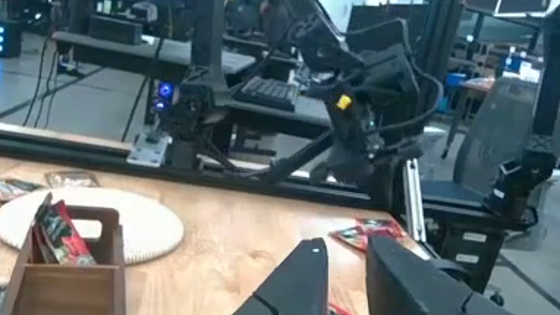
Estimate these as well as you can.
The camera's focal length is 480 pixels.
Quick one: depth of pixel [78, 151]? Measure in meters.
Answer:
About 0.747m.
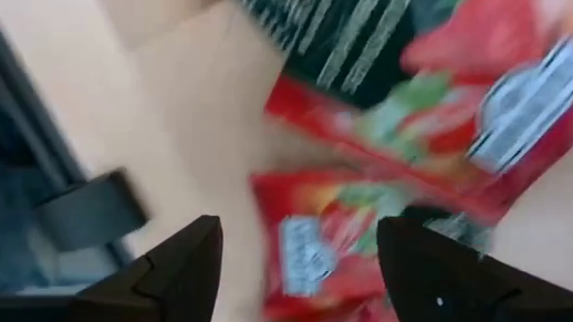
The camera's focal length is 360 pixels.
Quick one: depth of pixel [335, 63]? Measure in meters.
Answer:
About 0.103m.
